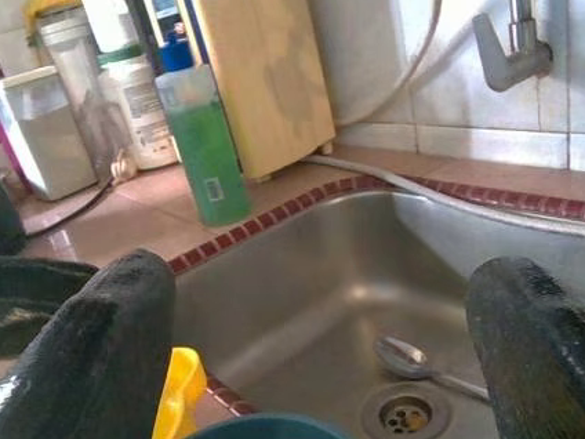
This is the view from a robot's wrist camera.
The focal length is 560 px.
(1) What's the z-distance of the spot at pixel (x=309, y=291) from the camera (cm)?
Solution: Around 66.4cm.
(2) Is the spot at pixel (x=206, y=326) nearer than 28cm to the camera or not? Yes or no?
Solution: no
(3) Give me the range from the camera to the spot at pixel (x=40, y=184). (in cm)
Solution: About 88.4cm from the camera.
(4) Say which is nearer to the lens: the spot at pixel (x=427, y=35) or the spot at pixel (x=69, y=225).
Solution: Pretty sure it's the spot at pixel (x=427, y=35).
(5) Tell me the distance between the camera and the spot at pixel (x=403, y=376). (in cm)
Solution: 56.8cm.
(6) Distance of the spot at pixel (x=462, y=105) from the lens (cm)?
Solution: Somewhere near 62.1cm.
